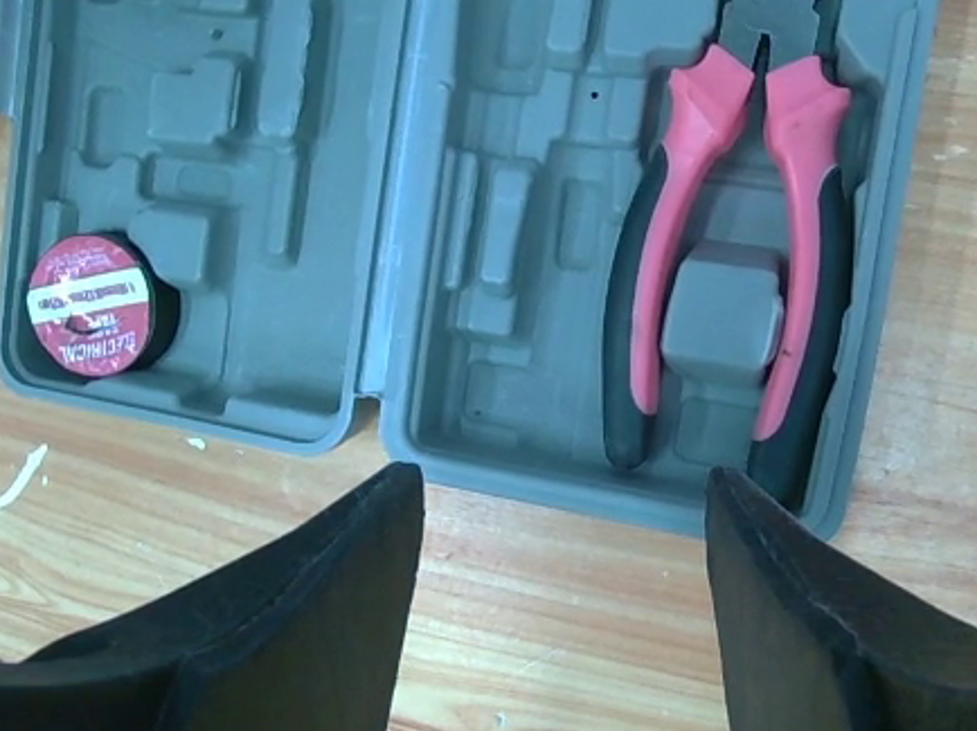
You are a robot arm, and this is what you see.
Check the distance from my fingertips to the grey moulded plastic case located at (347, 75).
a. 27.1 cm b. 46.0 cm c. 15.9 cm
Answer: c. 15.9 cm
